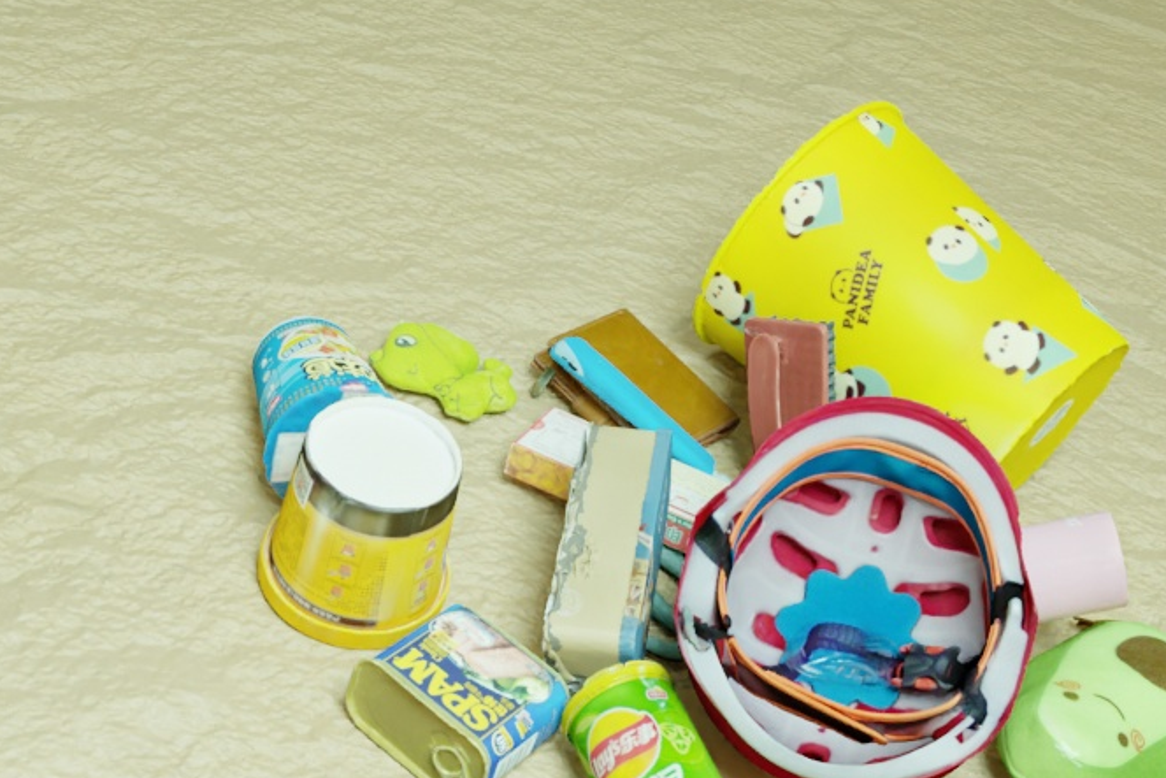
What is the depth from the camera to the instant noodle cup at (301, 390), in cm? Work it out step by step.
Opposite edges: (263, 478), (375, 371)
Actual span across the line of sight ≈ 10.1 cm
Span in pixels = √((375 - 263)² + (478 - 371)²) = 155 px
Focal length ≈ 1610 px
Distance from the camera = focal length · actual span / span in pixels = 1610 · 10.1 / 155 = 104.9 cm
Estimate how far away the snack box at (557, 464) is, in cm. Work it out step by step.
Opposite edges: (519, 436), (697, 512)
Actual span across the line of sight ≈ 13.4 cm
Span in pixels = √((697 - 519)² + (512 - 436)²) = 194 px
Distance from the camera = focal length · actual span / span in pixels = 1610 · 13.4 / 194 = 111.2 cm
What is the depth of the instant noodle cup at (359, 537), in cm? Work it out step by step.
Opposite edges: (359, 396), (359, 649)
Actual span across the line of sight ≈ 15.2 cm
Span in pixels = 649 - 396 = 253 px
Distance from the camera = focal length · actual span / span in pixels = 1610 · 15.2 / 253 = 96.7 cm
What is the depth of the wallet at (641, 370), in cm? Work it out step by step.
Opposite edges: (581, 324), (710, 443)
Actual span across the line of sight ≈ 13.1 cm
Span in pixels = √((710 - 581)² + (443 - 324)²) = 176 px
Distance from the camera = focal length · actual span / span in pixels = 1610 · 13.1 / 176 = 119.8 cm
